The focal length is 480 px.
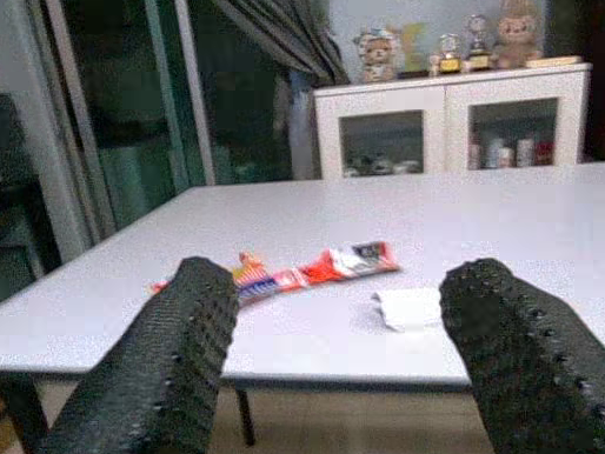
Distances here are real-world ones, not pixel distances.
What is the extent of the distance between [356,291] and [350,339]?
0.092m

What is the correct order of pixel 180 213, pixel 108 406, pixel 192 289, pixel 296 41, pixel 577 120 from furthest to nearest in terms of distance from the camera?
1. pixel 296 41
2. pixel 577 120
3. pixel 180 213
4. pixel 192 289
5. pixel 108 406

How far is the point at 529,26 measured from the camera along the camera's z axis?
4.581 feet

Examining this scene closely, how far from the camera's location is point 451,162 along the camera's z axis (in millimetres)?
1296

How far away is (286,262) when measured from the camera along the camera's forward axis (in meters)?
0.593

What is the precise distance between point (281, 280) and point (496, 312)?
45.5 cm

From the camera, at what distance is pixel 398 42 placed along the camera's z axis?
1468 millimetres

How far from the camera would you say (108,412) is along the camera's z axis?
0.060m

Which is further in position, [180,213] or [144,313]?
[180,213]

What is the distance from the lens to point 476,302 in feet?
0.299

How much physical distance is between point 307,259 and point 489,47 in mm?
1208

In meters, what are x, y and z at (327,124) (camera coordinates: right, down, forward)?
(0.068, -0.284, 1.321)

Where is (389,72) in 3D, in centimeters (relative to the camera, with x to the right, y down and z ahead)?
(26.8, -48.2, 148.6)

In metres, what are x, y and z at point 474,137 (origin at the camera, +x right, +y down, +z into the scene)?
(0.472, -0.247, 1.302)

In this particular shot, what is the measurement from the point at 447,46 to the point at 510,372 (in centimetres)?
155.8

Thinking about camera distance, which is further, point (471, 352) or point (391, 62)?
point (391, 62)

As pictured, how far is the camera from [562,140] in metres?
1.228

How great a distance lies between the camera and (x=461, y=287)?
98mm

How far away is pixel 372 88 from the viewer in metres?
1.275

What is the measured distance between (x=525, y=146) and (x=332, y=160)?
527 millimetres

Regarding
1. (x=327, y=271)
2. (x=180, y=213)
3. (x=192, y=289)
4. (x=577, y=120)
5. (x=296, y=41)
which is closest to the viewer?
(x=192, y=289)

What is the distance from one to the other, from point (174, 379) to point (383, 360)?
333mm

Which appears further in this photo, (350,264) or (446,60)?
(446,60)
